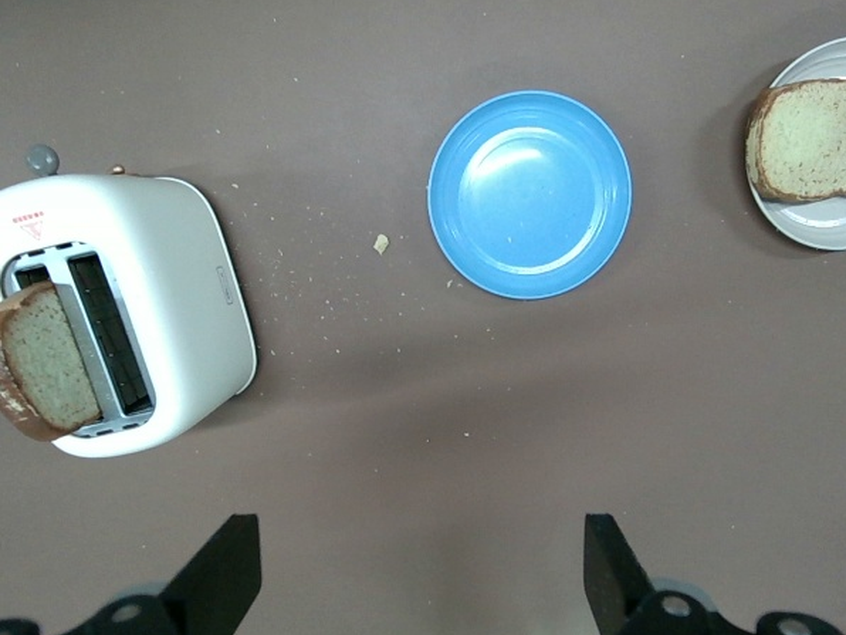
(1) After turning this image 90 degrees to the right, is the toaster in the top or bottom half?
Solution: top
(2) If this image were projected onto a see-through screen, is the toaster on the left or right for viewers on the projector's side?
Solution: left
